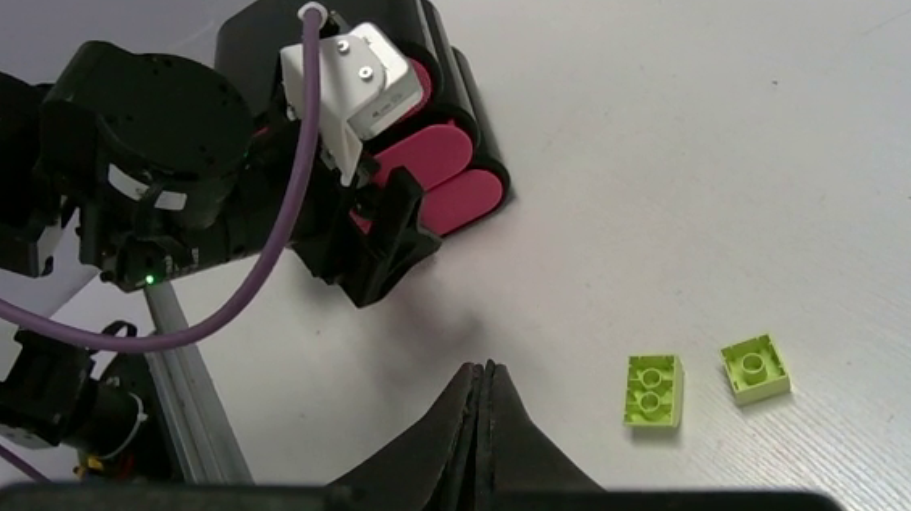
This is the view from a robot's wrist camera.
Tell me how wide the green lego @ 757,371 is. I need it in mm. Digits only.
32
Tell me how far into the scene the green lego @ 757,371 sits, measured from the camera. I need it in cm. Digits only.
37
